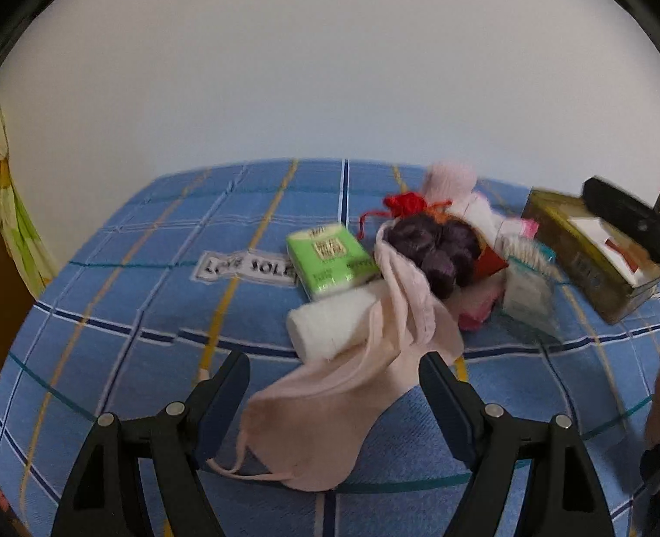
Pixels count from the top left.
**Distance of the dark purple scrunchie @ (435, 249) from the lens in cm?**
15.3

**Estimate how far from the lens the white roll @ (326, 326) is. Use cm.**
14.2

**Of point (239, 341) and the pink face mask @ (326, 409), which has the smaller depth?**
pink face mask @ (326, 409)

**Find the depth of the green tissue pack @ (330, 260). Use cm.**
18.6

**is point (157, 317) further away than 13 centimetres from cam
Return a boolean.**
True

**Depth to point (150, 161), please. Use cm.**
42.1

